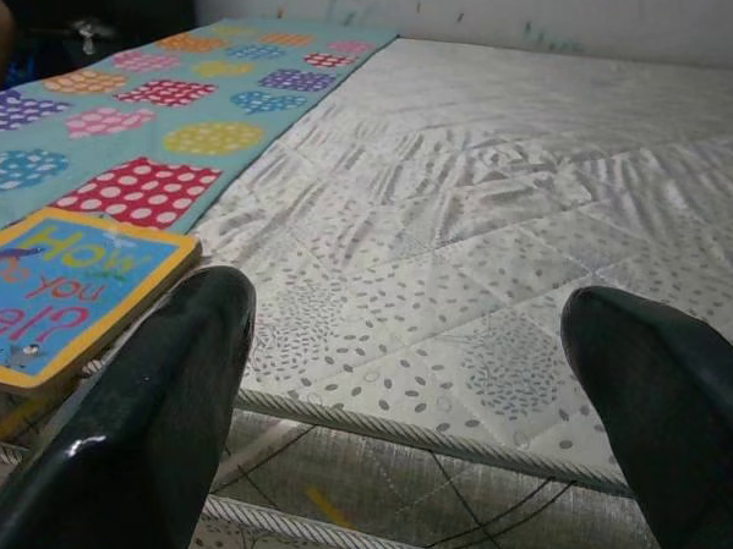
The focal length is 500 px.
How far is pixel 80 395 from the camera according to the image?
0.062 meters

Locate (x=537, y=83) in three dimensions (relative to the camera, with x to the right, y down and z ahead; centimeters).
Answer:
(36.7, -40.9, 104.4)

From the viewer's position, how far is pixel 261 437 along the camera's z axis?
0.307m

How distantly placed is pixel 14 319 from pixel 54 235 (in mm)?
116

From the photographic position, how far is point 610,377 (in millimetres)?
85

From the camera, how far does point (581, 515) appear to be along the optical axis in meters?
0.269

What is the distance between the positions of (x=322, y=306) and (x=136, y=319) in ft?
0.454

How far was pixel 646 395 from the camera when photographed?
74mm

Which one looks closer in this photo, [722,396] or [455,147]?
[722,396]

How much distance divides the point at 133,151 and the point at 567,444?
1.962ft

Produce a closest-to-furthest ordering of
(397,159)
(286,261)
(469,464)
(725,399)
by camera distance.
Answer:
(725,399) → (469,464) → (286,261) → (397,159)

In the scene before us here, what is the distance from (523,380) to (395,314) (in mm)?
106

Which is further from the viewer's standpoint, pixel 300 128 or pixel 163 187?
pixel 300 128

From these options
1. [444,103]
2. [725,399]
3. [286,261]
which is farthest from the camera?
[444,103]

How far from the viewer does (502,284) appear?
0.422 meters

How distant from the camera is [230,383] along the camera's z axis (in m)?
0.089

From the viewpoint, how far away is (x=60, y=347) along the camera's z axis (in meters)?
0.331

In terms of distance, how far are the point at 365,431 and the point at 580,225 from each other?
1.139ft

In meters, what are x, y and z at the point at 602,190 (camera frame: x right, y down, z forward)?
(0.289, -0.103, 0.596)

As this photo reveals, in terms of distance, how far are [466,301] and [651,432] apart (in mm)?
331

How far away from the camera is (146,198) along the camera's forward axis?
0.534 metres

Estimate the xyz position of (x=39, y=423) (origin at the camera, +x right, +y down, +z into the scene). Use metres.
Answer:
(-0.212, 0.097, 0.328)

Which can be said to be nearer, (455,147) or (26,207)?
(26,207)
